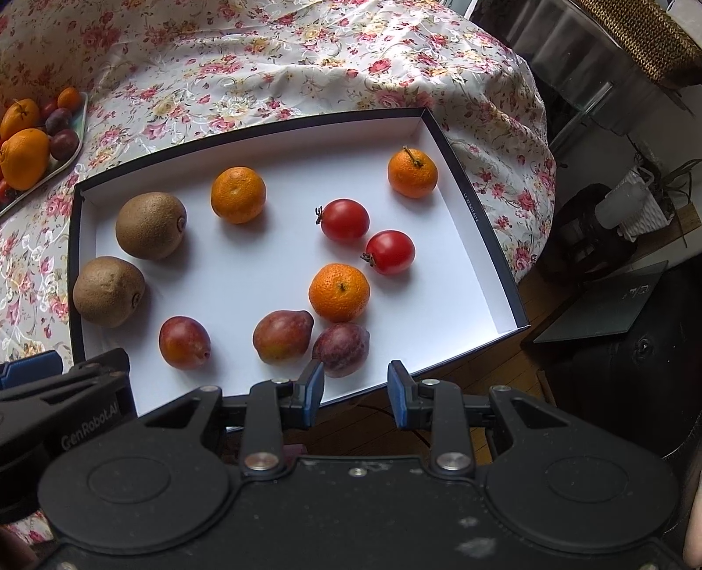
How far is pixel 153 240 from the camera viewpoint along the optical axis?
189 mm

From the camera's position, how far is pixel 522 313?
0.22 m

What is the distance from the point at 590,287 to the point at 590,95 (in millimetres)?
536

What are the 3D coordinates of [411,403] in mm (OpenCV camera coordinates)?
(15, 34, 92)

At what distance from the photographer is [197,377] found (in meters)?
0.20

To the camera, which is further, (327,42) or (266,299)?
(327,42)

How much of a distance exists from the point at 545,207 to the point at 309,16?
1.289ft

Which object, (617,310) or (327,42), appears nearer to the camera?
(327,42)

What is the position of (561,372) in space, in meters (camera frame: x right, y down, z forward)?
(0.428, 0.181, 0.585)

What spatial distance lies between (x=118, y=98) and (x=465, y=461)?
1.498ft

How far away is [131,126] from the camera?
25.1 cm

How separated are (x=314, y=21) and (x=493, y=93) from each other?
0.25 metres

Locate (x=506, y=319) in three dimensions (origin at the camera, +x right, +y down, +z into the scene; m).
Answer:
(0.116, 0.025, 0.240)

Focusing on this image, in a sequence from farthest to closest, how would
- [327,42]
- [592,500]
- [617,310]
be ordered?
1. [617,310]
2. [327,42]
3. [592,500]

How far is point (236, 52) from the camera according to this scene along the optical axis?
30.4 centimetres

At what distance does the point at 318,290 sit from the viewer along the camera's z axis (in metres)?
0.21

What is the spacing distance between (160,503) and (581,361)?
67.4 cm

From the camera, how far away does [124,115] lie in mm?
256

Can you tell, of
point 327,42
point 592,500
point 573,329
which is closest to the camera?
point 592,500

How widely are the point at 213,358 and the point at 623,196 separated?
70.1cm

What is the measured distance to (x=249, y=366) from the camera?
0.696 ft

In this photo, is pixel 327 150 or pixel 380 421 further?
pixel 380 421

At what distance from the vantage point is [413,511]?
1.73 inches
